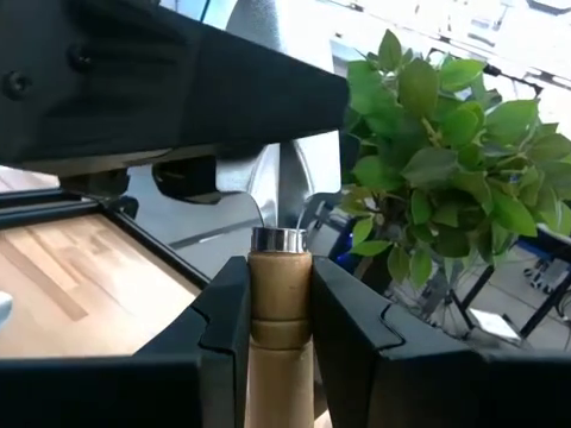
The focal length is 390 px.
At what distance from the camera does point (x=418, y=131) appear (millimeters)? Roughly 279 mm
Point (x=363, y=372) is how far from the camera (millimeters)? Roughly 73 mm
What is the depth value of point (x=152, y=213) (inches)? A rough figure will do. Roughly 107 in
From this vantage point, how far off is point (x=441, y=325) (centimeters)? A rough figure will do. Roughly 304 cm
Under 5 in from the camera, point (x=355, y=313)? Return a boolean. True
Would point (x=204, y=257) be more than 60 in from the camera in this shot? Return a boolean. True
